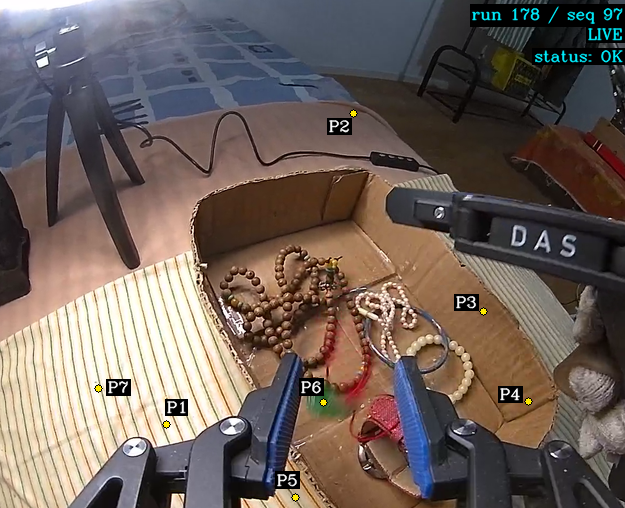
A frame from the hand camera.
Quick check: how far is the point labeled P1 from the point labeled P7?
5.7 centimetres
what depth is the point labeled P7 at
17.8 centimetres
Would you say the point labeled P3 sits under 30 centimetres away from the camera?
yep
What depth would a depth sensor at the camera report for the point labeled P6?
20.2 centimetres
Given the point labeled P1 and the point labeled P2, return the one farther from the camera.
the point labeled P2
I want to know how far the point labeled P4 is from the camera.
19.1 centimetres
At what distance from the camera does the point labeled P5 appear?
16.0 centimetres
